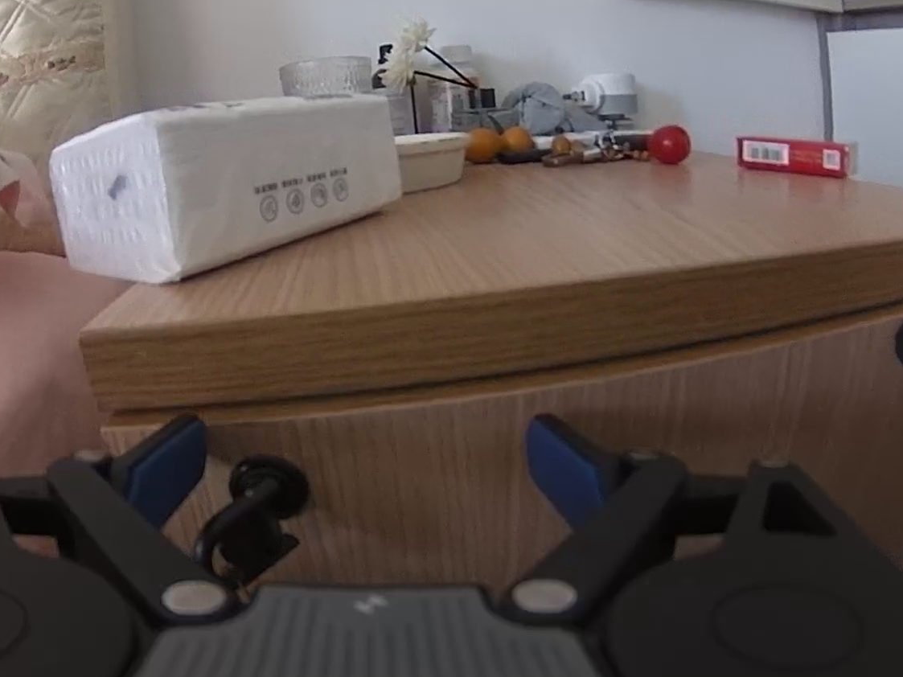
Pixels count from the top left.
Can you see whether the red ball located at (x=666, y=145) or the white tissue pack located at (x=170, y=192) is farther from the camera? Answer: red ball
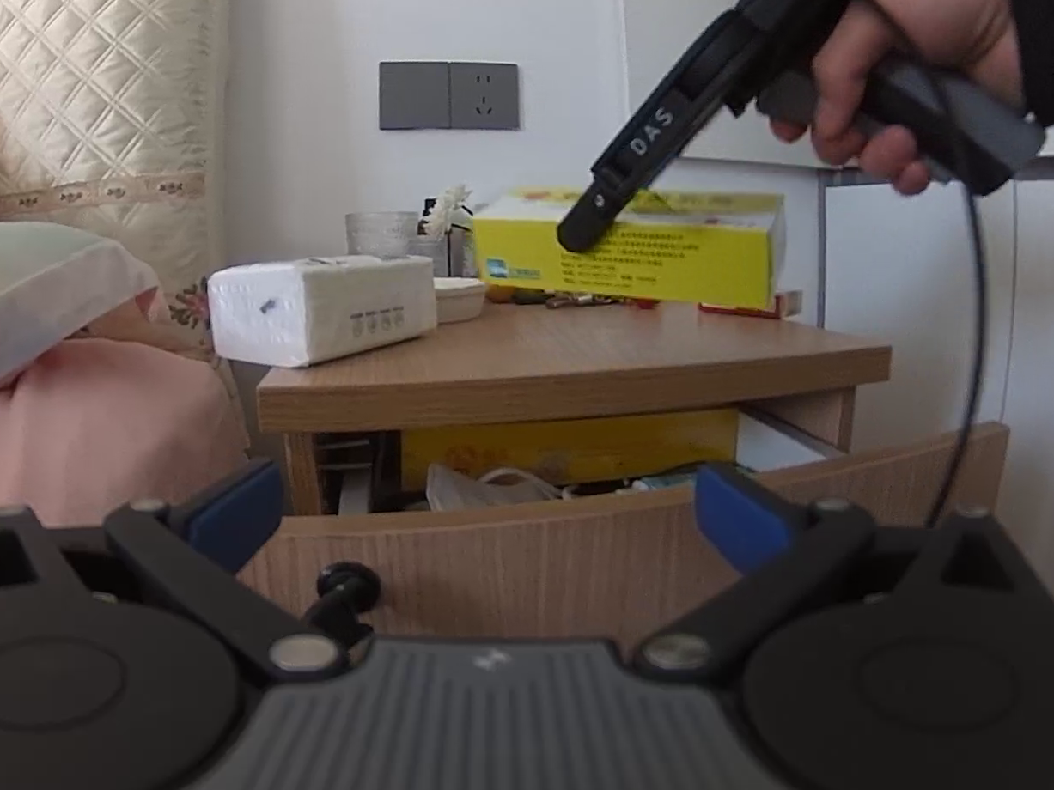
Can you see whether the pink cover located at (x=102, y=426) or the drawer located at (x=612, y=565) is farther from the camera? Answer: pink cover
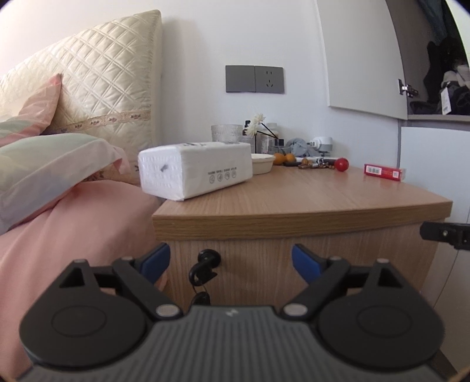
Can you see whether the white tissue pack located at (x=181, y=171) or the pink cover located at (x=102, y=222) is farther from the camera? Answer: pink cover
